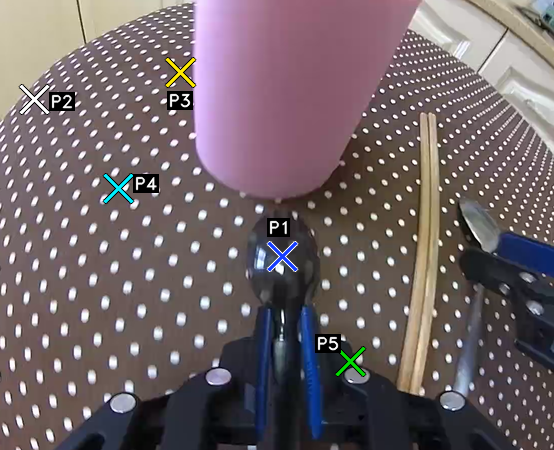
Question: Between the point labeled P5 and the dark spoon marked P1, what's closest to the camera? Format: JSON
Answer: {"answer": "point labeled P5"}

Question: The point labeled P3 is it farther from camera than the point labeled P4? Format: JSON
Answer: {"answer": true}

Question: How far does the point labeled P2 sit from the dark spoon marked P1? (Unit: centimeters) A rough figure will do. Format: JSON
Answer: {"answer_cm": 19}

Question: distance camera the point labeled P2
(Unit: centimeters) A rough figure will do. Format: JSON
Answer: {"answer_cm": 15}

